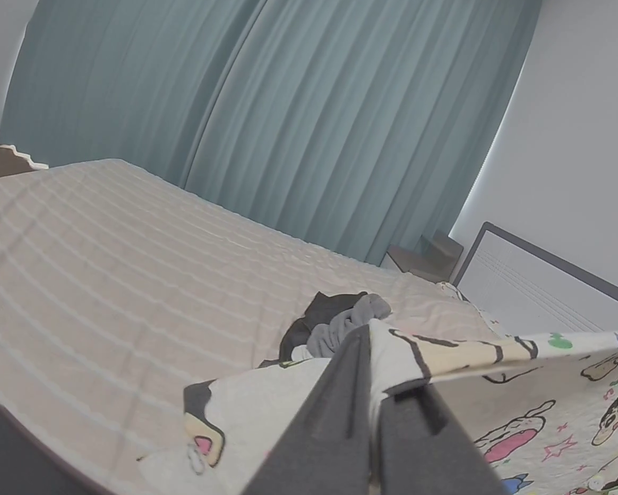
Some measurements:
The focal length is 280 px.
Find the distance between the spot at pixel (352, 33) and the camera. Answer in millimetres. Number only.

1214

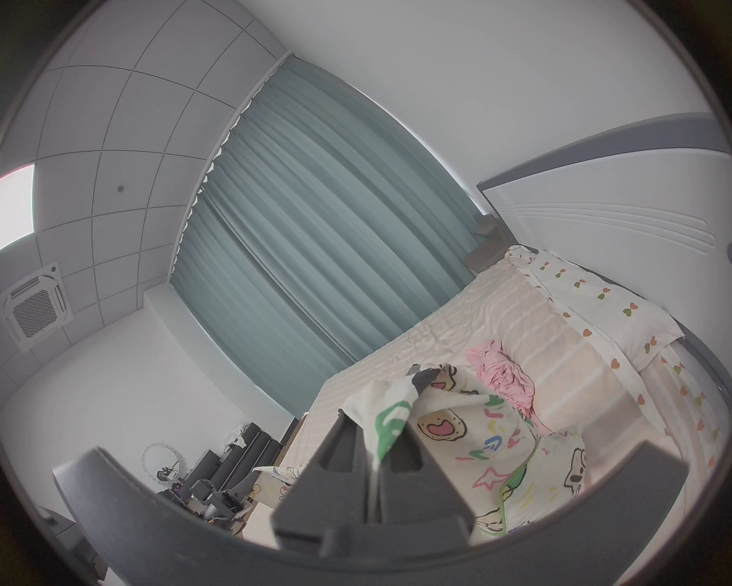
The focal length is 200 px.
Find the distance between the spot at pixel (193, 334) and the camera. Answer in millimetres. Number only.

2210

